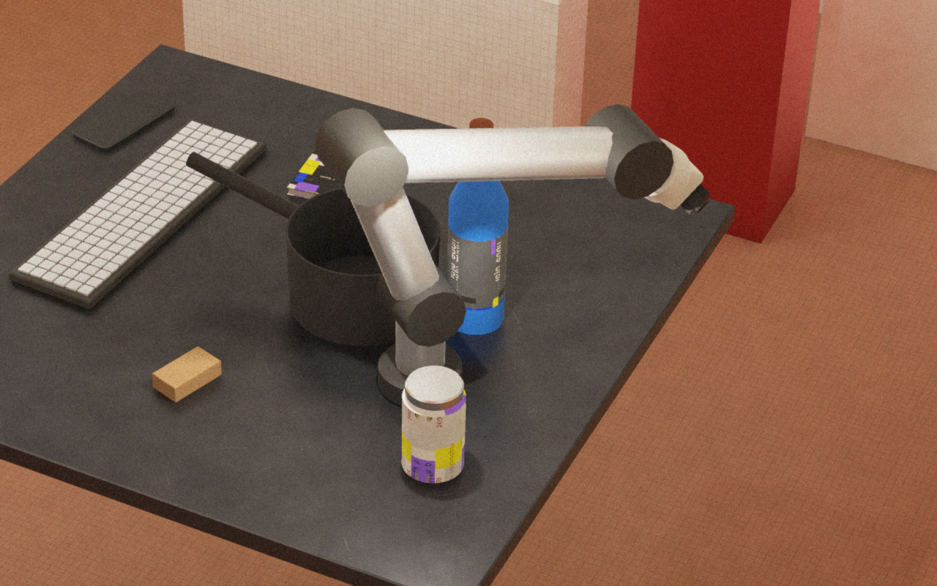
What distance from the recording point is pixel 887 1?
4.58 m

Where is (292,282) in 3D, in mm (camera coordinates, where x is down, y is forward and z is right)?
(-14, 3004, -228)

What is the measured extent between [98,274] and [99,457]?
34.9 centimetres

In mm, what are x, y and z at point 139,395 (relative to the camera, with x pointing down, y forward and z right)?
(129, 2905, -412)

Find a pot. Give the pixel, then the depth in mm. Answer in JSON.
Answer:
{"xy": [331, 247], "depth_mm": 3122}

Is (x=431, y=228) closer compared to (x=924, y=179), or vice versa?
(x=431, y=228)

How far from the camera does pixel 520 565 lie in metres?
3.81

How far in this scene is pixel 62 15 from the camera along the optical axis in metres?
5.16

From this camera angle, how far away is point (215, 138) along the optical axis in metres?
3.34

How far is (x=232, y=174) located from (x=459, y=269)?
33.9cm

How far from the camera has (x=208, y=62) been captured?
3.53 m

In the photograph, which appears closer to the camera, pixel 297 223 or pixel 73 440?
pixel 73 440

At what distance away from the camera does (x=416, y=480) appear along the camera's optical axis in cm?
279.2

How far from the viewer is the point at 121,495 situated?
2782mm

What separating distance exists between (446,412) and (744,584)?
1211 mm

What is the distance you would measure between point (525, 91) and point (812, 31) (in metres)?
0.57

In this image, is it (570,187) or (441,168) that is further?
(570,187)

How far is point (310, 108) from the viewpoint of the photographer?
3.44 meters

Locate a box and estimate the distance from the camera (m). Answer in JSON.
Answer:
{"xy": [187, 373], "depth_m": 2.904}
